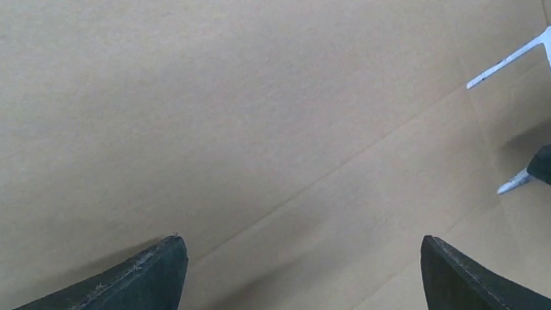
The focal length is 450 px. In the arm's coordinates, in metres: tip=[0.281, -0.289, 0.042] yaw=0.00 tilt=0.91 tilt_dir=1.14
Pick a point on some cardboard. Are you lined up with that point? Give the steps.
Cardboard: at (202, 91)
Spot straight below the gripper: (270, 233)
Error right in the image ≈ -0.026 m
Error up in the image ≈ 0.053 m
Image right, in the arm's axes = (cos(yaw), sin(yaw)) = (cos(0.00), sin(0.00)) = (1.000, 0.000)
Image up, in the arm's axes = (-sin(yaw), cos(yaw)) = (0.000, 1.000)
Move = error right × image right + error up × image up = -0.026 × (1.000, 0.000) + 0.053 × (0.000, 1.000) = (-0.026, 0.053) m
New position = tip + move = (0.281, -0.289) + (-0.026, 0.053) = (0.255, -0.236) m
Length of the move = √((-0.026)² + 0.053²) = 0.059 m
Lined up (within 0.02 m)? 0.059 ≥ 0.02, so no
